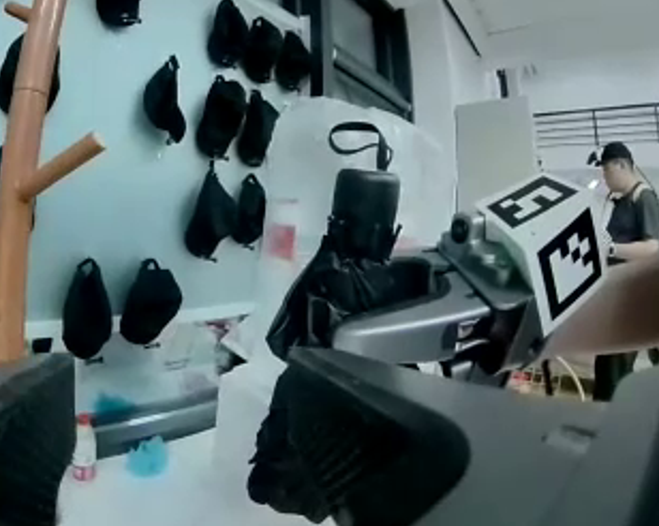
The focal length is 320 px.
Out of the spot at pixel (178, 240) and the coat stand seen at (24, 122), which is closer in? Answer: the coat stand seen at (24, 122)
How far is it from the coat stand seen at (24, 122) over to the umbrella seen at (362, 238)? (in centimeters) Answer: about 27.7 centimeters
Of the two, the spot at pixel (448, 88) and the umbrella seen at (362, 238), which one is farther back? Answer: the spot at pixel (448, 88)
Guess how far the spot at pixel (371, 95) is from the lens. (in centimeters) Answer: about 166.3 centimeters
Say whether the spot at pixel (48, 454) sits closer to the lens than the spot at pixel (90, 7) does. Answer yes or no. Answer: yes
